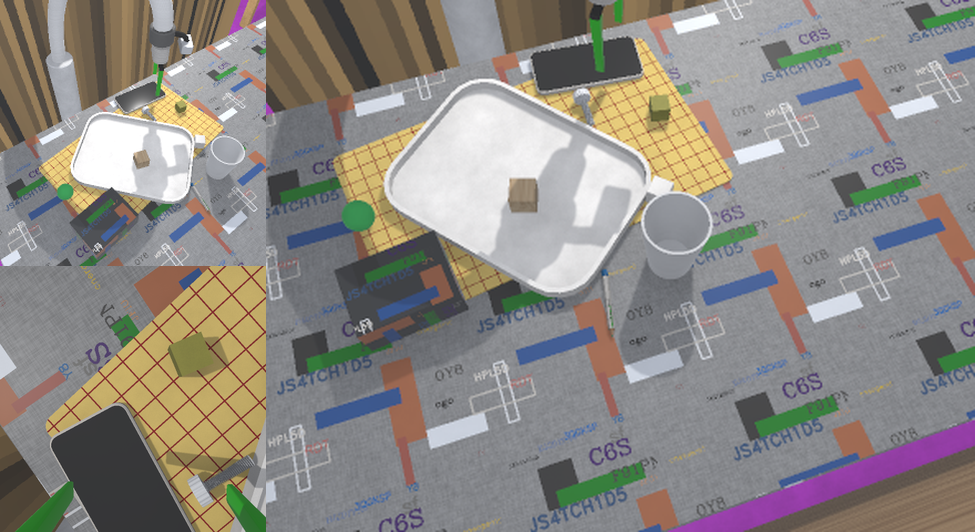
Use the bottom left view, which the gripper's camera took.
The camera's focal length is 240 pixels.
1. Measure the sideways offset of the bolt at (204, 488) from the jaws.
1.7 inches to the right
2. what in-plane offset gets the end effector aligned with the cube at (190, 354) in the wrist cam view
1.2 inches to the right; 3.1 inches up
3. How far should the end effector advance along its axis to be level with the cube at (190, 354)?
approximately 2.2 inches
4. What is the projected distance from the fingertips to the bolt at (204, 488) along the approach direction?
approximately 2.2 inches
